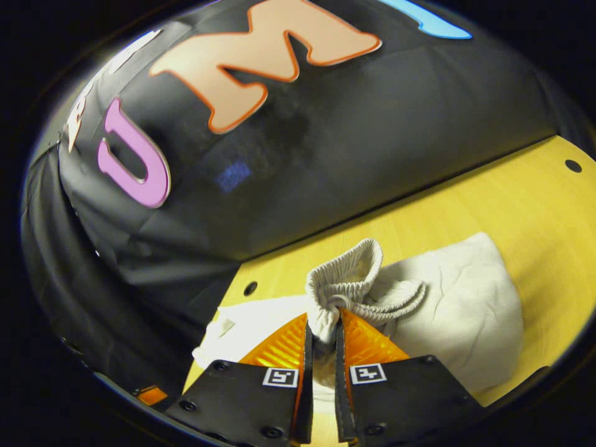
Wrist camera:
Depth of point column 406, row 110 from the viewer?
roughly 228 mm

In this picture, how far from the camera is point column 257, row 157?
roughly 312 mm

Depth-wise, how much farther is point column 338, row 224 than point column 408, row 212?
roughly 84 mm

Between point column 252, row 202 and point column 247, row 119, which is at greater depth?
point column 252, row 202

